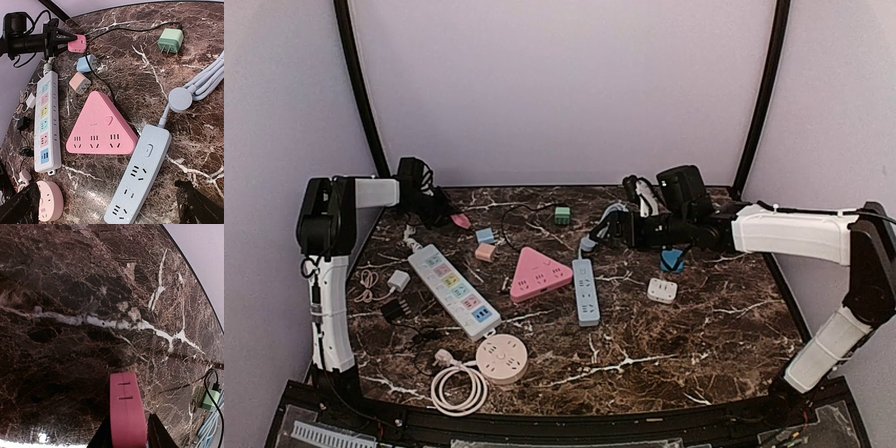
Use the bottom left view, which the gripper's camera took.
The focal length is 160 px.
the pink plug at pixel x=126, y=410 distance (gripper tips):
30 mm
